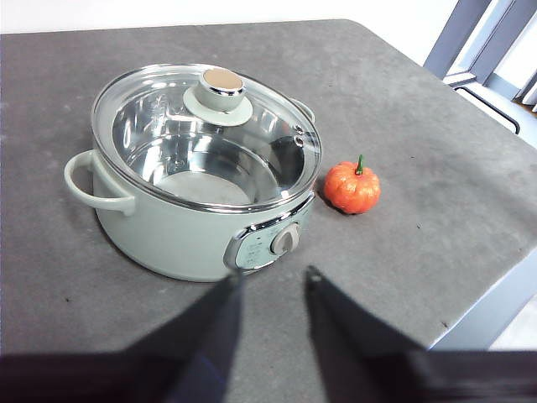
Of the knob at pixel x=286, y=241 and the pot at pixel x=204, y=159, the one closer to the gripper's fingertips is the knob.
I need to move sideways to line up with the orange pumpkin at pixel x=351, y=184, and the move is 4.3 in right.
The approach depth from the fingertips to the orange pumpkin at pixel x=351, y=184 is about 16.0 in.
